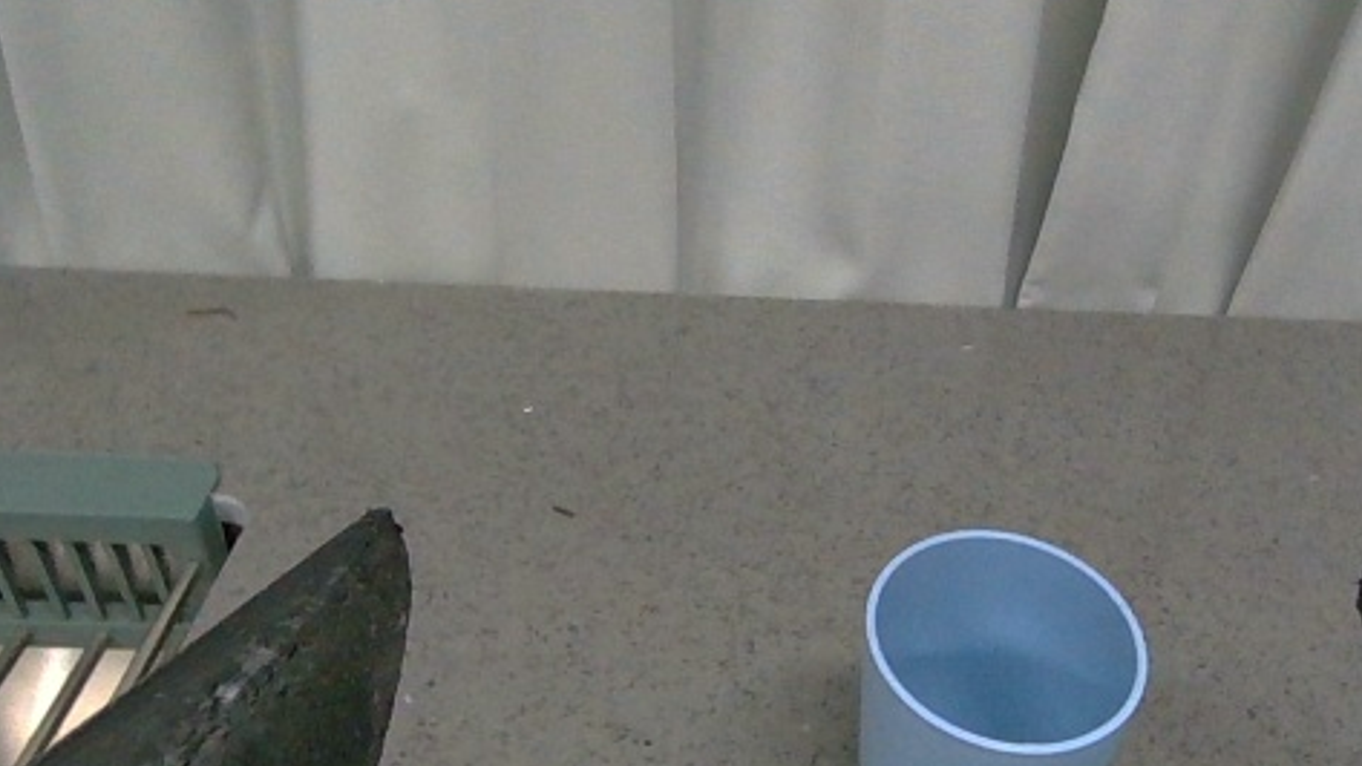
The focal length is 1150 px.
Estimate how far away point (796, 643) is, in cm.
44.8
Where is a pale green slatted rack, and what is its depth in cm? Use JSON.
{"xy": [10, 554], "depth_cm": 49.4}
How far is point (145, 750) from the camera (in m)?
0.07
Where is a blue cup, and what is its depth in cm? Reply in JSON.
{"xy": [1000, 649], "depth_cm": 37.1}
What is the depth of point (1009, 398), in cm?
59.4
